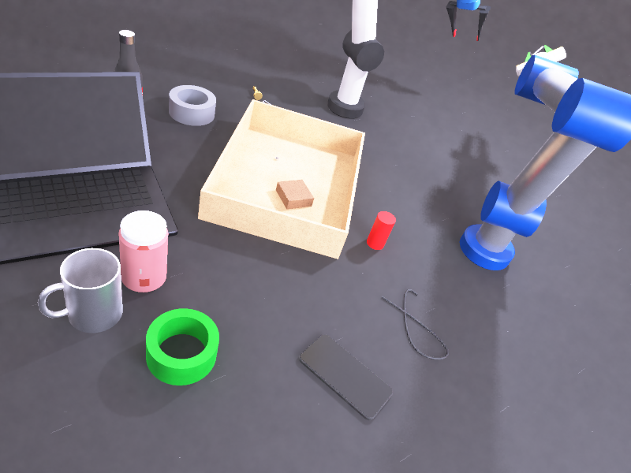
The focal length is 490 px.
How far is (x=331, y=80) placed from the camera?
1.60 meters

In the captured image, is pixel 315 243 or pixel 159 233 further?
pixel 315 243

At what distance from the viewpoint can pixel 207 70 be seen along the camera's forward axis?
1.46 metres

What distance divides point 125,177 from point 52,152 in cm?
14.2

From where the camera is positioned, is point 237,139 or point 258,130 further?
point 258,130

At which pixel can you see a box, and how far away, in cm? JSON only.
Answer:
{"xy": [294, 194], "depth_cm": 109.1}

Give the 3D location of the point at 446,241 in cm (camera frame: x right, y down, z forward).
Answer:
(30.6, 1.2, 114.4)

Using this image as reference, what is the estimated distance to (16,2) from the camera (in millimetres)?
1483

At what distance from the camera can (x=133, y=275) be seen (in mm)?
810

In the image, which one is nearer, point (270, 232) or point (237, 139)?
point (270, 232)

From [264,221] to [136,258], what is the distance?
0.913ft

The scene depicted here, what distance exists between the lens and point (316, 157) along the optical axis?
1.26 meters

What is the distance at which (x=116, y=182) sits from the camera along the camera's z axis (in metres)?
1.01

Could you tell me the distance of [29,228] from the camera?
0.87 meters

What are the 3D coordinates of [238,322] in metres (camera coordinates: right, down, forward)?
(-0.133, 0.148, 0.849)

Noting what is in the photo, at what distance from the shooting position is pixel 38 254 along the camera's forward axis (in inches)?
33.04

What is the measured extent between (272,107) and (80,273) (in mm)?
668

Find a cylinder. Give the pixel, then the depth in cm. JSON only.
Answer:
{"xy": [381, 230], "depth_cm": 102.8}

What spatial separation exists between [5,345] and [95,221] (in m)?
0.28

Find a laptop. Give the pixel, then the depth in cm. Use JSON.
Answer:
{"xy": [72, 162], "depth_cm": 99.4}
